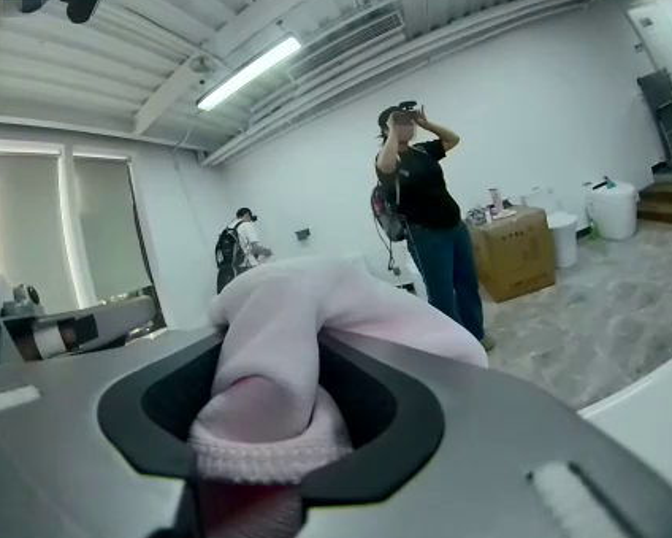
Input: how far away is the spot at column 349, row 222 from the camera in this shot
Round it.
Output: 3.0 m
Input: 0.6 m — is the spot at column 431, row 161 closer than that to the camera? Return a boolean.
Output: false
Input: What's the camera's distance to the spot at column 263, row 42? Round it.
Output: 1.5 m
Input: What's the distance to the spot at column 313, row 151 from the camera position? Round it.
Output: 2.8 m
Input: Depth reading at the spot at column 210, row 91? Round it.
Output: 1.5 m
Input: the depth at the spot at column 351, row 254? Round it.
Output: 3.0 m
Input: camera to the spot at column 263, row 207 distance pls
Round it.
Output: 3.2 m
